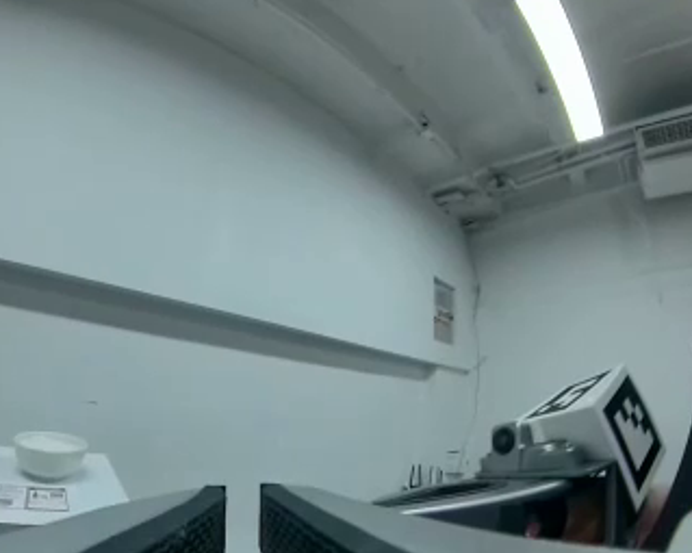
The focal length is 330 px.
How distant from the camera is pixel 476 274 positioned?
3.817m

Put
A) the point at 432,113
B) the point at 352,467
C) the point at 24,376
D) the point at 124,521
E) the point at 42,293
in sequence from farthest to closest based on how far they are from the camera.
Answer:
the point at 432,113 > the point at 352,467 > the point at 42,293 > the point at 24,376 > the point at 124,521

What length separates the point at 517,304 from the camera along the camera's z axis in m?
3.390

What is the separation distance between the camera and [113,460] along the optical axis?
40.34 inches

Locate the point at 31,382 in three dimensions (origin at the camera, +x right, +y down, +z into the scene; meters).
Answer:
(-1.215, 0.393, 0.857)

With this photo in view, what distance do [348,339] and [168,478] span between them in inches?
51.68

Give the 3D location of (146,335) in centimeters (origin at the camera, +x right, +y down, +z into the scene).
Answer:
(-88.7, 25.0, 127.1)

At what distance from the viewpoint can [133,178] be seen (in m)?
1.245

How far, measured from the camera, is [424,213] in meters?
3.144

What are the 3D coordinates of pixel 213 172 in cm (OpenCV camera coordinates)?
(-64.4, -55.0, 156.3)

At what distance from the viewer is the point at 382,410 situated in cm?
242.3

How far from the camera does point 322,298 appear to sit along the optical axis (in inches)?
76.96

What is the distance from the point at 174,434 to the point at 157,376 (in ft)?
0.985

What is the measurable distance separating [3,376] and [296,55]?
237.8 cm

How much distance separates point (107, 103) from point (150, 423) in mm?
1540

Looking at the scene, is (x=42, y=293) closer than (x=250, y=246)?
Yes

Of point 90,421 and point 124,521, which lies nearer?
point 124,521

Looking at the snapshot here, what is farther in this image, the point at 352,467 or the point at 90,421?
the point at 352,467

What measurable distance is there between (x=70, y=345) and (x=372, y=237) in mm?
2006

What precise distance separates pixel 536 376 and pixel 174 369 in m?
3.158

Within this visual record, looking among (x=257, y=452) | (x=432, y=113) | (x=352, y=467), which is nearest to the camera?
(x=257, y=452)

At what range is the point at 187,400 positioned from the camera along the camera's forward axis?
4.427 feet

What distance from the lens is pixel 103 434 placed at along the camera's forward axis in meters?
1.023
